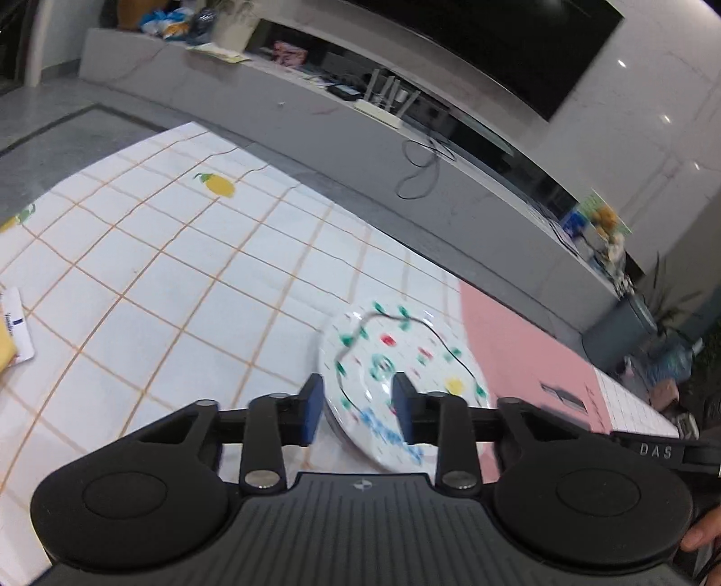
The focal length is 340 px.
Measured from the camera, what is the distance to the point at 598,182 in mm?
1221

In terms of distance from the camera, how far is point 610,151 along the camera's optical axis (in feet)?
3.626

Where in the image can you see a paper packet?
(18, 325)

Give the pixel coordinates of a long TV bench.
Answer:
(451, 149)

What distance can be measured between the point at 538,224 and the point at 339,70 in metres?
1.043

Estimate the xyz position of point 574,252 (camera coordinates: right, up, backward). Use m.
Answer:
(0.966, 0.223, -1.289)

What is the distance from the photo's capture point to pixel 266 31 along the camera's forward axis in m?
1.073

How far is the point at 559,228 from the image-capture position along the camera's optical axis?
137.2 centimetres

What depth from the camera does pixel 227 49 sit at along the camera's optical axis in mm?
1015

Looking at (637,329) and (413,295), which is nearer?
(413,295)

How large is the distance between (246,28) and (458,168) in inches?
42.27

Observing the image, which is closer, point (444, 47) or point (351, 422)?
point (351, 422)

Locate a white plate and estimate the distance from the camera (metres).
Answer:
(406,356), 0.249 metres

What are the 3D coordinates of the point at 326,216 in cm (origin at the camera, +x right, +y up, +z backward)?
(-3.4, 8.5, -33.0)

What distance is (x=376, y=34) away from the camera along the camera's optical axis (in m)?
1.030

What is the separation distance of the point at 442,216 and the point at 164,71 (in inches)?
52.37

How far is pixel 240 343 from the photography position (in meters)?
0.196

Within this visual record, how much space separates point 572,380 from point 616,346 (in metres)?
1.309

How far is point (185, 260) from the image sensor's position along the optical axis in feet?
0.700

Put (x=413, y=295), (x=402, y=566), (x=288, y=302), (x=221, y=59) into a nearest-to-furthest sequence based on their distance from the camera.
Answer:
(x=402, y=566), (x=288, y=302), (x=413, y=295), (x=221, y=59)
